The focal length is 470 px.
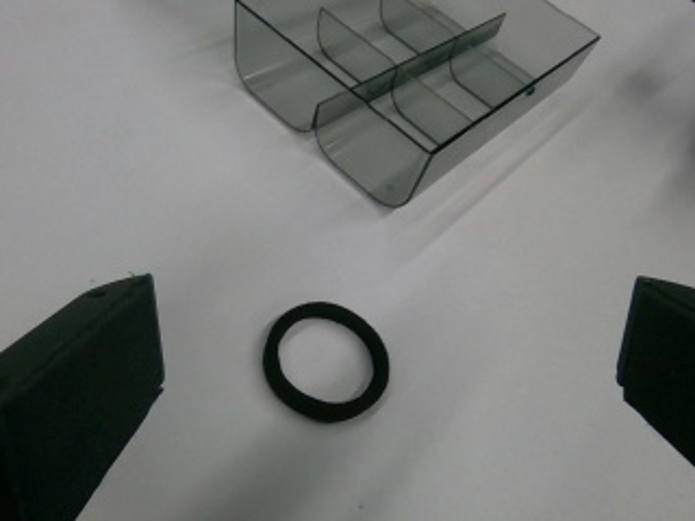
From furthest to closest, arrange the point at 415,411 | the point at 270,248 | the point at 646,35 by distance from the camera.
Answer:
1. the point at 646,35
2. the point at 270,248
3. the point at 415,411

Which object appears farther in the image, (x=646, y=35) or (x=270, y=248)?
(x=646, y=35)

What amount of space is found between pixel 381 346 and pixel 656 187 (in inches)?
8.84

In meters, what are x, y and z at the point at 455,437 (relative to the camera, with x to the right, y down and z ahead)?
(0.042, 0.068, 0.181)

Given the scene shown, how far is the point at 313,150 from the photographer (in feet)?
0.793

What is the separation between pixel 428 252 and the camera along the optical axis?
0.225 meters

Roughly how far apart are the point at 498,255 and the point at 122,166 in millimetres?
182

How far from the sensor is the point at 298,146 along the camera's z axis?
24.1 cm

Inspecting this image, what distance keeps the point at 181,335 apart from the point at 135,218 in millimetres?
57

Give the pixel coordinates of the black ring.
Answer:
(329, 361)

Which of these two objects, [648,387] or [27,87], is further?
[27,87]

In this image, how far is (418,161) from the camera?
7.83 inches

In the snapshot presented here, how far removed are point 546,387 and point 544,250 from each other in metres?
0.075

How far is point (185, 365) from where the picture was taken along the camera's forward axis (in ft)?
0.566

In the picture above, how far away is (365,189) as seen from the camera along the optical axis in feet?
0.770

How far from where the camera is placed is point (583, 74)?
34.8 cm

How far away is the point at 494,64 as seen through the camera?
0.315 m

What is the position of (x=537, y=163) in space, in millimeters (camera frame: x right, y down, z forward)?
(113, -58, 280)
